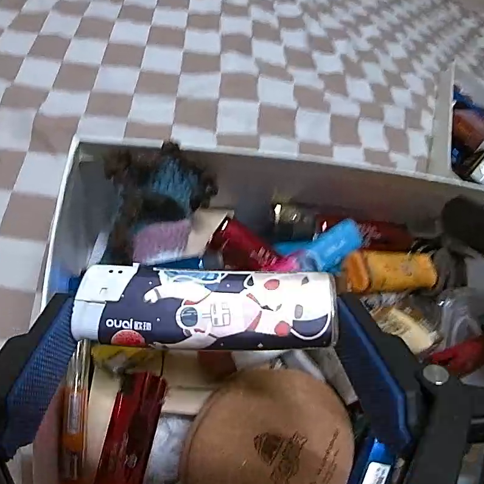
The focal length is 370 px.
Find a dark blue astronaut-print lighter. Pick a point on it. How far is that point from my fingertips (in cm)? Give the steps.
Where the fingertips would meet: pixel (199, 295), depth ≈ 13.1 cm
Dark blue astronaut-print lighter: pixel (208, 308), depth ≈ 10.4 cm
Forward = object depth - fingertip depth = 10.4 - 13.1 = -2.7 cm
Right of the fingertips ≈ 0.3 cm
Down from the fingertips ≈ -0.3 cm
Total distance = √(forward² + right² + down²) = √((-2.7)² + 0.3² + (-0.3)²) = 2.7 cm
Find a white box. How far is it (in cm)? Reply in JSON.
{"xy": [302, 171], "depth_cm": 20.3}
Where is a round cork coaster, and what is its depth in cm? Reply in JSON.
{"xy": [269, 452], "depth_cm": 13.8}
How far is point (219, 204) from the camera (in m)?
0.22
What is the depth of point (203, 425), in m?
0.14
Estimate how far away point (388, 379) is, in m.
0.07
